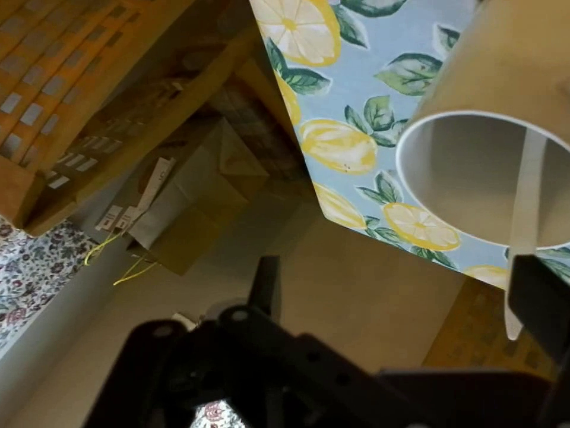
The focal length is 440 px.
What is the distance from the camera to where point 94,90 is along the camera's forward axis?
2.373ft

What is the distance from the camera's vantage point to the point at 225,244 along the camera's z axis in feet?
4.903

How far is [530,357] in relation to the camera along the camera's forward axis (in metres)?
0.935

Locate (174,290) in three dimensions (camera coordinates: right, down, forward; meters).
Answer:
(-0.353, 0.247, 1.435)

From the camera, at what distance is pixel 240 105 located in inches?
43.31

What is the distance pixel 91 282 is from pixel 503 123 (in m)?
1.295

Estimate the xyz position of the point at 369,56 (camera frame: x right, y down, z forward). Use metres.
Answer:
(0.057, -0.106, 0.291)

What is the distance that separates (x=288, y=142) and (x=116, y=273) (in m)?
0.659

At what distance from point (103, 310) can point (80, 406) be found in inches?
10.68

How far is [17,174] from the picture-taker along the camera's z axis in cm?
71.9

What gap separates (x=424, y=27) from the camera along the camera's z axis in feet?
0.814

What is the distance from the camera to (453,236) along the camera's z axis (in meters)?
0.406

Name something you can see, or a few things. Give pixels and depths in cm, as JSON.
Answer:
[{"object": "fork", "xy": [529, 184], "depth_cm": 18.4}]

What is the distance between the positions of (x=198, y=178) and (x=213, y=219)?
11.7 centimetres

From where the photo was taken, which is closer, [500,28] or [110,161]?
[500,28]

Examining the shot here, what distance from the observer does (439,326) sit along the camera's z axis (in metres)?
1.147

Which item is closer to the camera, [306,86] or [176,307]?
[306,86]

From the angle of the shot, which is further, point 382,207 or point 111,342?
point 111,342
